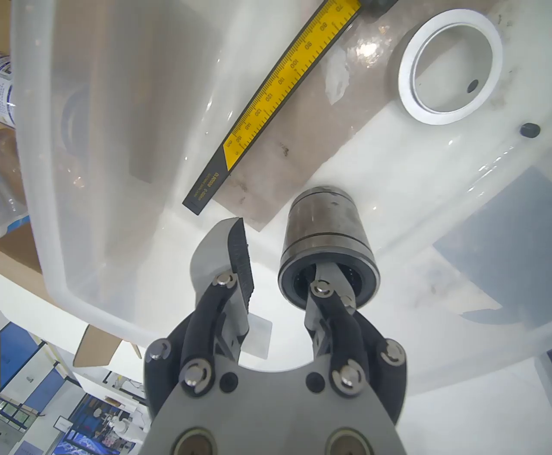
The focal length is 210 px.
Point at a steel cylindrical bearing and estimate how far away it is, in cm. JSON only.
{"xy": [324, 225], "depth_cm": 11.4}
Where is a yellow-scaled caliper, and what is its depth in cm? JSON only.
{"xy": [276, 86], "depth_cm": 11.0}
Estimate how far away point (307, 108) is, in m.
0.119
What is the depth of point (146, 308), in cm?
29.3
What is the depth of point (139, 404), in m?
1.694
